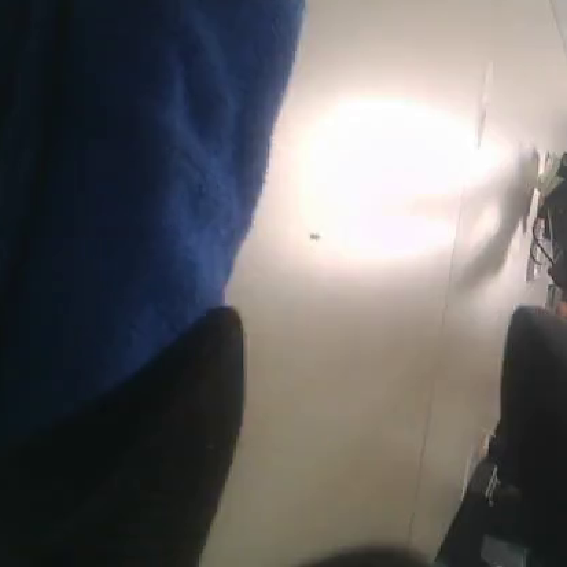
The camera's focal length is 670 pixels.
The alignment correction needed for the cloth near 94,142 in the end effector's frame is 6 cm left and 3 cm up.
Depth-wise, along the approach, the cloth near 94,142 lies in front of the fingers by 4 cm.
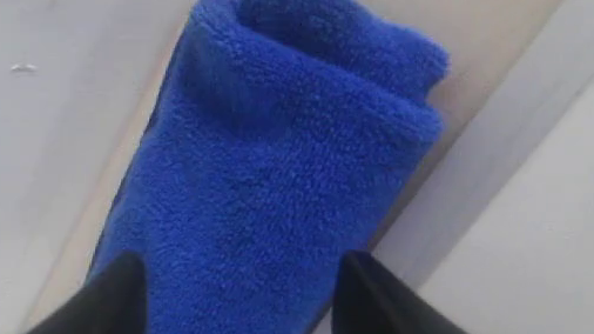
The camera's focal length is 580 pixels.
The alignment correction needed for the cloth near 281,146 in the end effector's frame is 1 cm right and 3 cm up.
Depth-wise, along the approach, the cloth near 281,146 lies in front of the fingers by 3 cm.
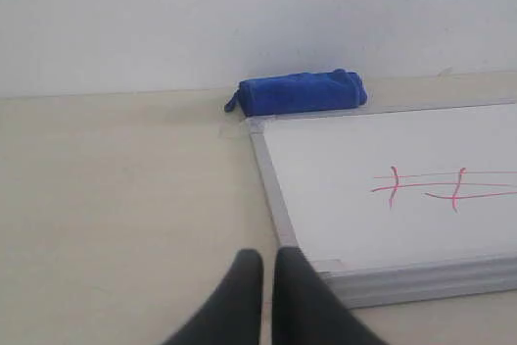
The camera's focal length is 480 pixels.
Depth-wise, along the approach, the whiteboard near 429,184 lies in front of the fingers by 34 cm.
